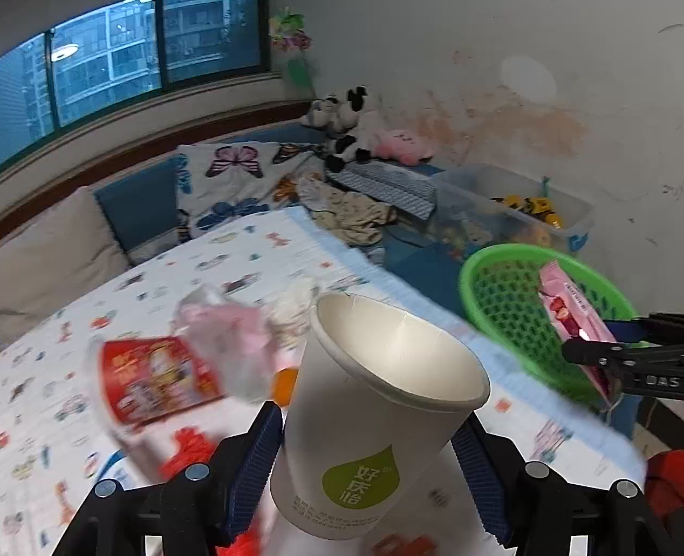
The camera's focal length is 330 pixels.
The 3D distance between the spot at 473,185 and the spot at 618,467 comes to 103 cm.
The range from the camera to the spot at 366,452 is 8 cm.
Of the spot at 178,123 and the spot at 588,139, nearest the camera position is the spot at 588,139.
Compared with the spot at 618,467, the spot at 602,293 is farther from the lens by 21 cm.
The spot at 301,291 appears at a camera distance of 32 cm.
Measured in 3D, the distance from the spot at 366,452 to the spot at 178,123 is 198 cm.
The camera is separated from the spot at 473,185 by 106 cm.
